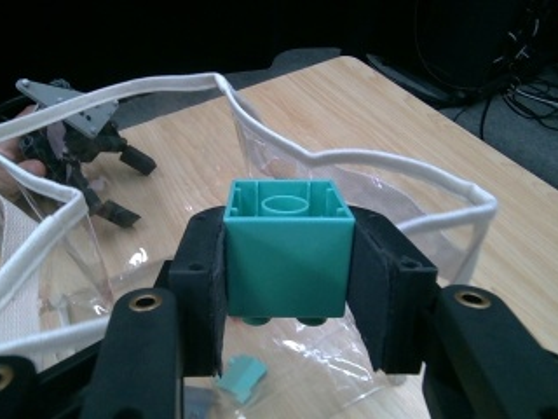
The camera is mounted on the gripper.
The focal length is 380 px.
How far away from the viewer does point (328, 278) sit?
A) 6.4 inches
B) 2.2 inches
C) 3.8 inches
C
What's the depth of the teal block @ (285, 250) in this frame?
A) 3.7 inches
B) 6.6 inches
A
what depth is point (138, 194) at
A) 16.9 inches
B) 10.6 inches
A
